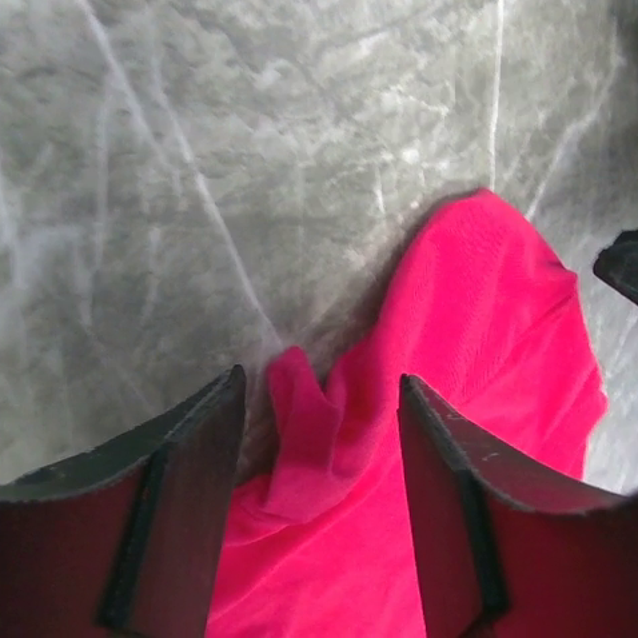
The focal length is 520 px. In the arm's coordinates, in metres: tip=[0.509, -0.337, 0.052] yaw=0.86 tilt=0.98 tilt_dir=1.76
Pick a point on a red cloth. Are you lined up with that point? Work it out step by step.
Red cloth: pixel (481, 318)
Going straight down, the gripper lands at: (257, 361)
Gap right in the picture ≈ 0.103 m
Gap up in the picture ≈ 0.006 m
Picture right, in the arm's axes = (cos(yaw), sin(yaw)) = (cos(0.86), sin(0.86)) = (0.652, 0.758)
Picture up, in the arm's axes = (-sin(yaw), cos(yaw)) = (-0.758, 0.652)
Move = gap right × picture right + gap up × picture up = 0.103 × (0.652, 0.758) + 0.006 × (-0.758, 0.652) = (0.063, 0.082) m
Goal = tip + move = (0.509, -0.337) + (0.063, 0.082) = (0.572, -0.255) m
Distance to move = √(0.063² + 0.082²) = 0.103 m
Lined up (within 0.02 m)? 0.103 ≥ 0.02, so no
